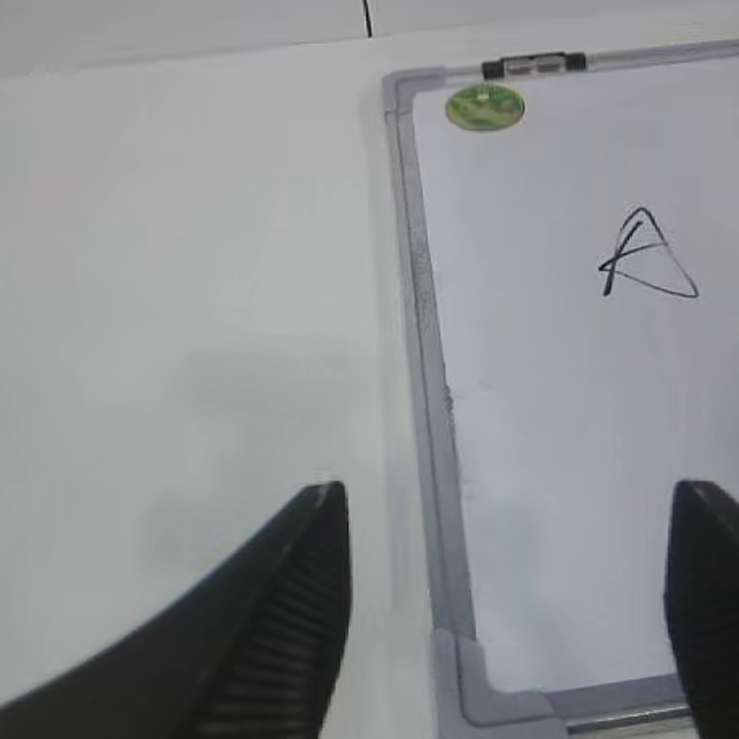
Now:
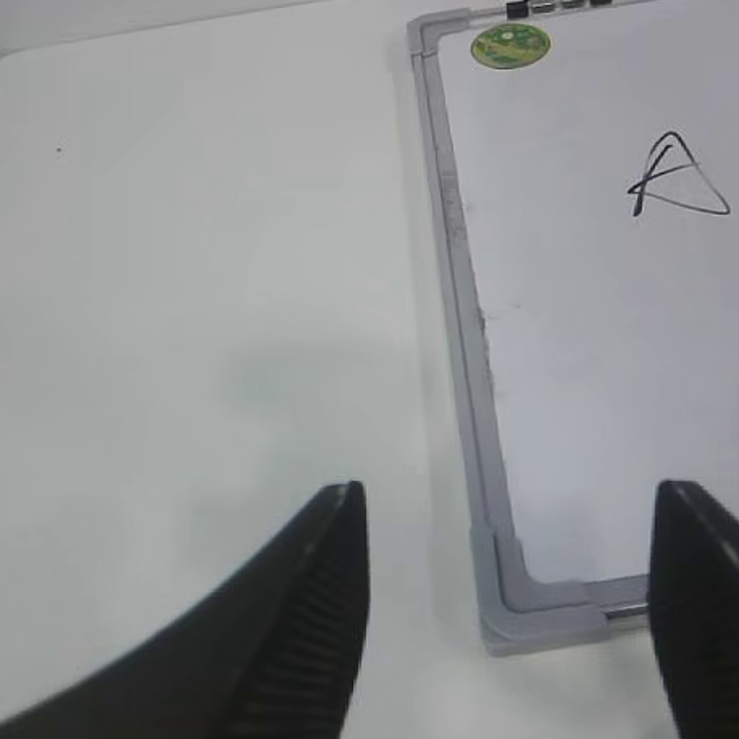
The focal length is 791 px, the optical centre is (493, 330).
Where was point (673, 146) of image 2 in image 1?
[644, 222]
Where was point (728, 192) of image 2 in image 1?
[696, 275]
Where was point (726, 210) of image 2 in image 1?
[695, 293]
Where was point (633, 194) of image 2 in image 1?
[603, 271]
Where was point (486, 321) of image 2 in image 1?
[453, 401]
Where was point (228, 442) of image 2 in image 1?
[182, 526]
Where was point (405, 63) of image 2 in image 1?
[378, 120]
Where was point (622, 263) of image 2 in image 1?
[591, 346]
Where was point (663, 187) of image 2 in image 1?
[633, 266]
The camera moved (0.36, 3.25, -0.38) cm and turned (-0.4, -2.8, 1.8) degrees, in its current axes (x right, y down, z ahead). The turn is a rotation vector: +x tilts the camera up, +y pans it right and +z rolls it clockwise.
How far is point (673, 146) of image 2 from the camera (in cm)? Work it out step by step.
Same point in image 1: (644, 222)
Lens distortion: small
Without the rotation = (644, 222) rotated by (0.4, 2.8, -1.8) degrees = (681, 210)
Disparity in y = 210 - 146 = 64 px
Pixels from centre = 210 - 330 = -120 px
Depth = (focal length * move down - pixels from centre * move ahead) / disparity = (791 * 3.25 - (-120) * (-0.38)) / 64 = (2570.75 - 45.6) / 64 = 2525.15 / 64 = 39.5 cm
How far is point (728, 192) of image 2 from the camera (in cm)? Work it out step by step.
Same point in image 1: (696, 275)
Lens distortion: small
Without the rotation = (696, 275) rotated by (0.4, 2.8, -1.8) degrees = (736, 262)
Disparity in y = 262 - 192 = 70 px
Pixels from centre = 262 - 330 = -68 px
Depth = (focal length * move down - pixels from centre * move ahead) / disparity = (791 * 3.25 - (-68) * (-0.38)) / 70 = (2570.75 - 25.84) / 70 = 2544.91 / 70 = 36.4 cm
